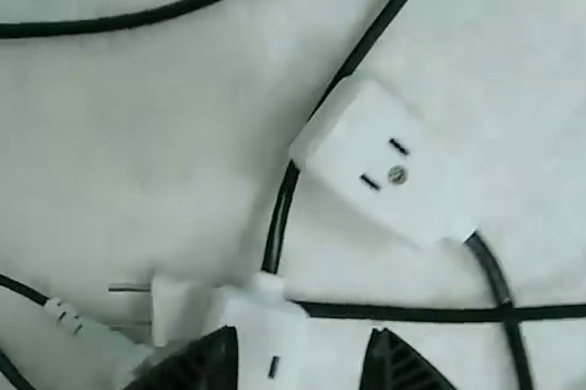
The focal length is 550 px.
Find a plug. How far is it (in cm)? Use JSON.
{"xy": [363, 146], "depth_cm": 14.6}
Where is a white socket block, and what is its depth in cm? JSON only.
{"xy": [270, 325], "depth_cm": 15.9}
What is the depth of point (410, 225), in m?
0.15
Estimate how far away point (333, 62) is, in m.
0.16
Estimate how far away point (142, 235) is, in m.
0.18
